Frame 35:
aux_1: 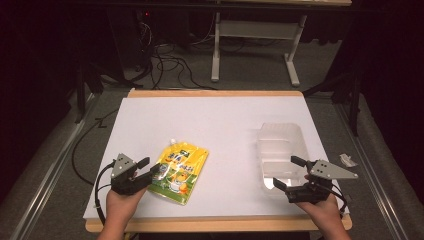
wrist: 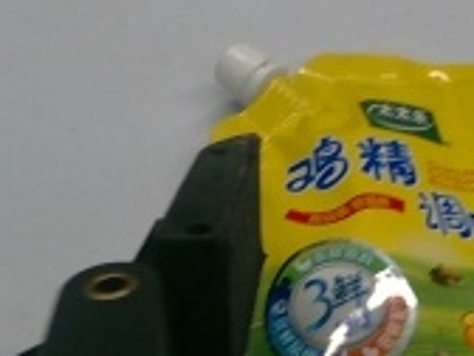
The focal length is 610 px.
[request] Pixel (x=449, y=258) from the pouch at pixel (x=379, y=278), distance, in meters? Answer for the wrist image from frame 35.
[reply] 0.027m.
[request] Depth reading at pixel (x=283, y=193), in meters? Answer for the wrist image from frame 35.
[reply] 0.203m.
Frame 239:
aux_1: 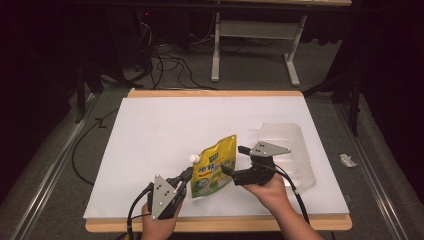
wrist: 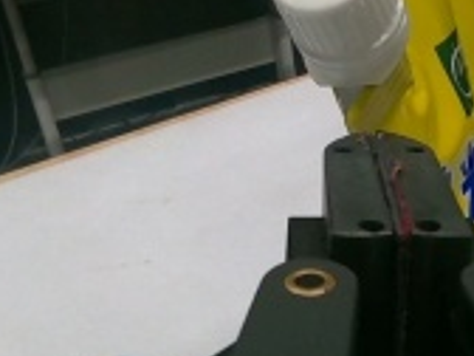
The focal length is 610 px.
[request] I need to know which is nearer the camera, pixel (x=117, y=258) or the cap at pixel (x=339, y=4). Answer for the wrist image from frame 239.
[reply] The cap at pixel (x=339, y=4).
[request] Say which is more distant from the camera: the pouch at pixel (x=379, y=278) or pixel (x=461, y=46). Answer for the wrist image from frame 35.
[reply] Pixel (x=461, y=46).
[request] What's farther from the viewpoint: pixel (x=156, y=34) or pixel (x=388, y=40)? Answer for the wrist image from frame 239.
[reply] Pixel (x=156, y=34).
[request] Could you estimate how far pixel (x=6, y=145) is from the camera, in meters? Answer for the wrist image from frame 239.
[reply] 1.888m.
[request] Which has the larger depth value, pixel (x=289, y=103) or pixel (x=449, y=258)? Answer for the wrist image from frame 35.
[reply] Pixel (x=289, y=103).
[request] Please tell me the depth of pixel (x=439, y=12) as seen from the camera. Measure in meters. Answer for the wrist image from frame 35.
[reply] 0.312m.
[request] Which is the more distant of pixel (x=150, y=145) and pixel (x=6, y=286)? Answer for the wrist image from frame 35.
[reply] Pixel (x=150, y=145).
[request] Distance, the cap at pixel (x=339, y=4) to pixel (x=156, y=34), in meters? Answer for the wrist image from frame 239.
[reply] 1.757m.
